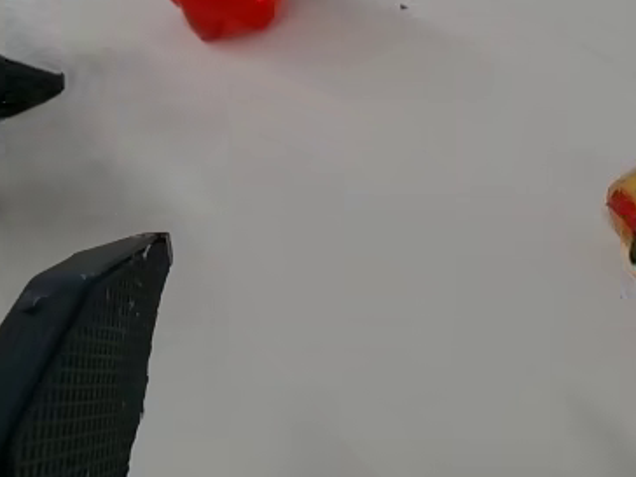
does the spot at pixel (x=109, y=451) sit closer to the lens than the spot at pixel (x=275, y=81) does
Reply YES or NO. YES
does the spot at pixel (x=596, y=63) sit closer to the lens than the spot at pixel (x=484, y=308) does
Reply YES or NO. NO
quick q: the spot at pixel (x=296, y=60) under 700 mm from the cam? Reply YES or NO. YES
